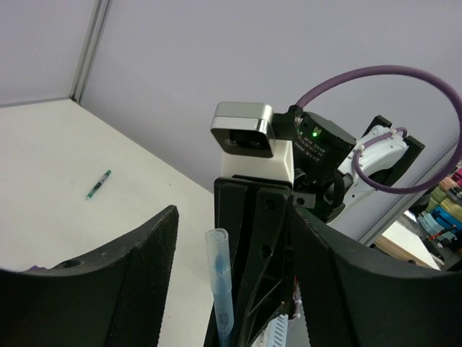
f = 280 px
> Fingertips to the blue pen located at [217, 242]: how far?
1.9 cm
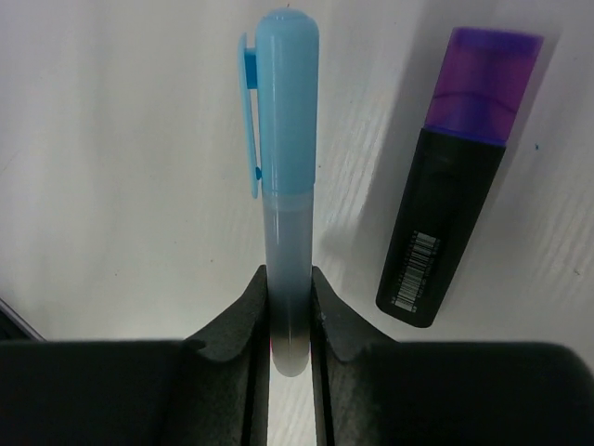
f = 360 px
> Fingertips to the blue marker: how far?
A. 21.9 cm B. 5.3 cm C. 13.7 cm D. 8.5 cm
D. 8.5 cm
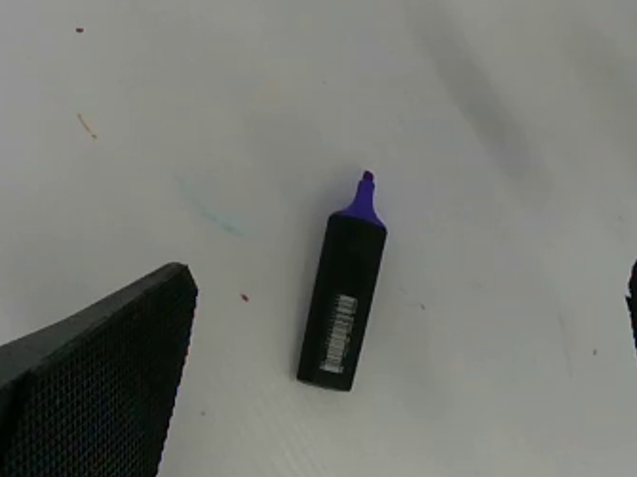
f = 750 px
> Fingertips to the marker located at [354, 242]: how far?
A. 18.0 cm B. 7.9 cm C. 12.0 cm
A. 18.0 cm
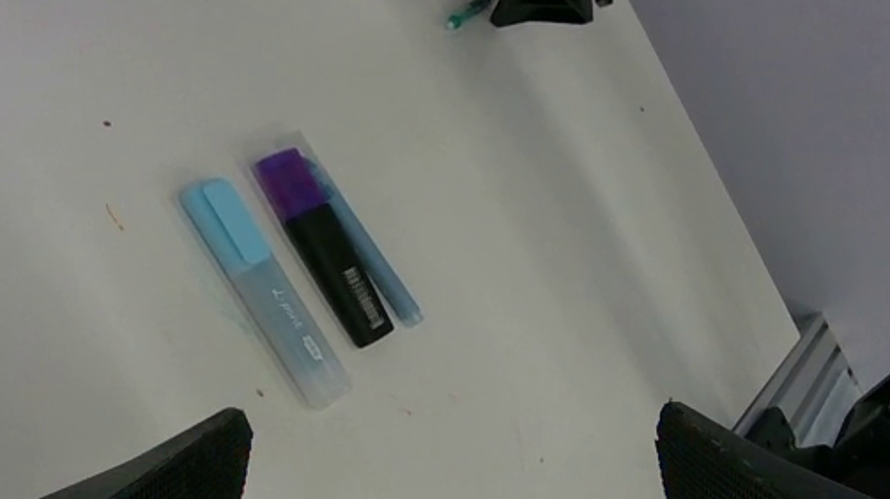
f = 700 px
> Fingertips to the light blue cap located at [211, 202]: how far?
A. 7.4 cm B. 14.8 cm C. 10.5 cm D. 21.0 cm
D. 21.0 cm
